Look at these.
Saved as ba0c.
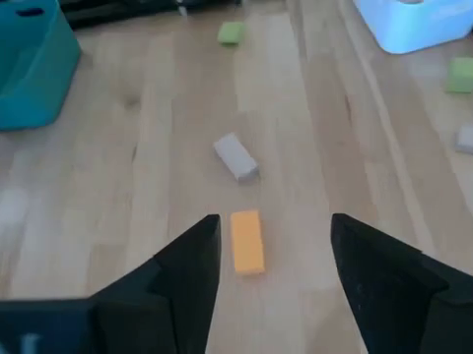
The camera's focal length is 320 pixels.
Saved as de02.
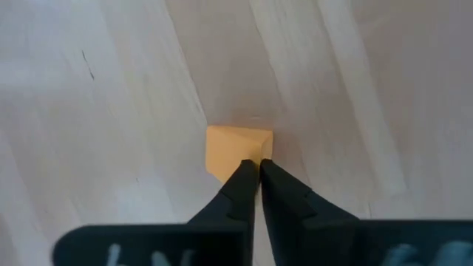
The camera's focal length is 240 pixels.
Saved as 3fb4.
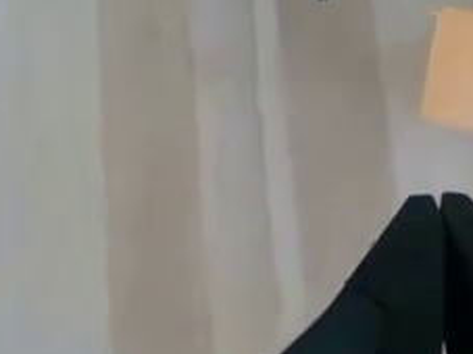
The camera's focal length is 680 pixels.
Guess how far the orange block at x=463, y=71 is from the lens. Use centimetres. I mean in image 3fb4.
30.0 cm.

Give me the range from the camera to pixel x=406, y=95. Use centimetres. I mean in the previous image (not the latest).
11.2 cm.

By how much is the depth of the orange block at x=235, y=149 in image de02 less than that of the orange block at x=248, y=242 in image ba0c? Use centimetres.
20.0 cm.

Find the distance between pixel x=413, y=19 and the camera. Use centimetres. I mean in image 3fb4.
31.2 cm.

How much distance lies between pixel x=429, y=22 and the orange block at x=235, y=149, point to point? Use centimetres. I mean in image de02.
10.5 cm.

